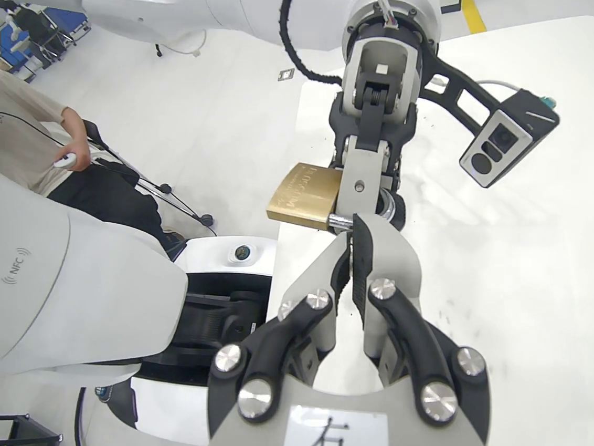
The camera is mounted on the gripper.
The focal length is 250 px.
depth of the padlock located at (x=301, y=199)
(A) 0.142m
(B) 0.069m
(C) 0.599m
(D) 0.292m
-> (A)
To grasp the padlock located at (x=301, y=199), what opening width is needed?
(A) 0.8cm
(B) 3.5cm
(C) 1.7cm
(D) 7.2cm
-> (B)
